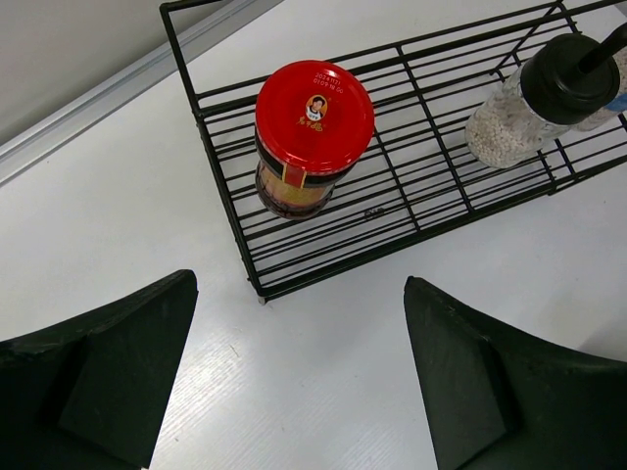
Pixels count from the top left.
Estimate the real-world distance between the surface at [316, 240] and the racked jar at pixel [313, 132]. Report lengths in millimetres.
Roughly 278mm.
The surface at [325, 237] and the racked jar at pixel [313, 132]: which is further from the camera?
The surface at [325, 237].
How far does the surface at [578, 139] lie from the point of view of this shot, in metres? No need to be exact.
Roughly 0.56m.
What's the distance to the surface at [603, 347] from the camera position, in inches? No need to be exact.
Roughly 20in.
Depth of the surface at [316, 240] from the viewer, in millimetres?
Roughly 478mm.
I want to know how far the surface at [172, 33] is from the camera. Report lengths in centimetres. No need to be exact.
Roughly 24cm.
